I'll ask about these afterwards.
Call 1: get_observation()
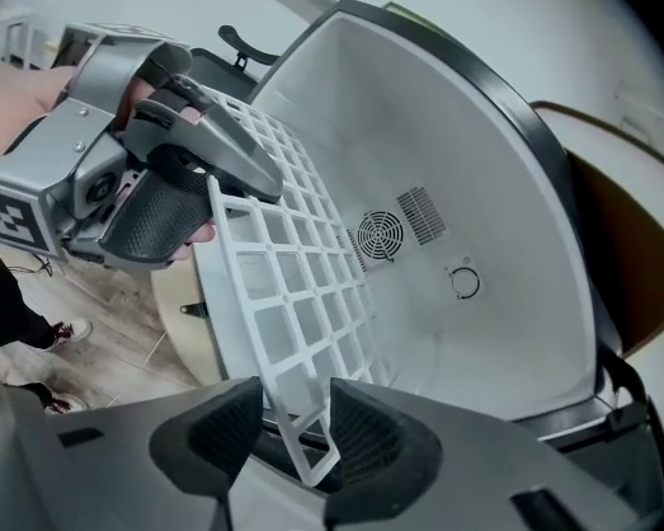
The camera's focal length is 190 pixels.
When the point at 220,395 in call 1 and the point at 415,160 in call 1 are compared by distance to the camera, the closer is the point at 220,395 in call 1.
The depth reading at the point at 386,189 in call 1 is 32.2 centimetres.
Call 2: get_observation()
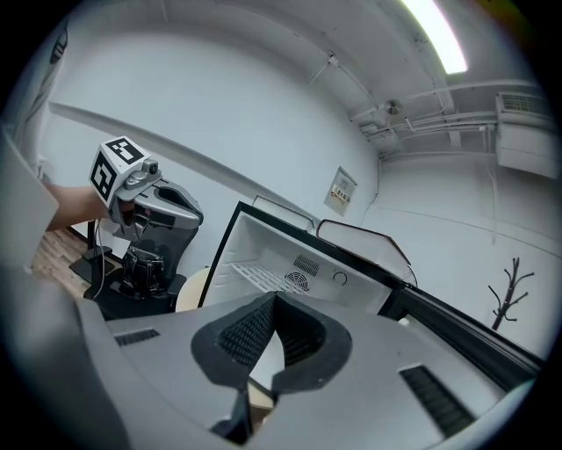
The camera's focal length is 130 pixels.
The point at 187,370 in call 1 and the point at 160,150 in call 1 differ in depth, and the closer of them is the point at 160,150 in call 1.
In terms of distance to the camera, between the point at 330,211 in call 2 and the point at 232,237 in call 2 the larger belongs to the point at 330,211 in call 2.
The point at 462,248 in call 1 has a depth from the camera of 26.5 centimetres.
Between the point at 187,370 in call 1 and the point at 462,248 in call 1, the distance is 117.3 centimetres.
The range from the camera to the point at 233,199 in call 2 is 131.1 centimetres.
